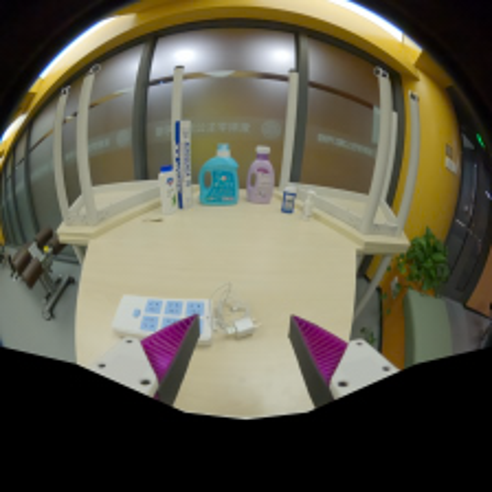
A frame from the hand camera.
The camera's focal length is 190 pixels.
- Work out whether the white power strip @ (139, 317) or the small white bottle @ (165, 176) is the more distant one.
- The small white bottle.
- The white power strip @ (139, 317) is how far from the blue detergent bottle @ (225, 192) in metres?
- 0.658 meters.
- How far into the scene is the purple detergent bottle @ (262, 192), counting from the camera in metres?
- 0.874 meters.
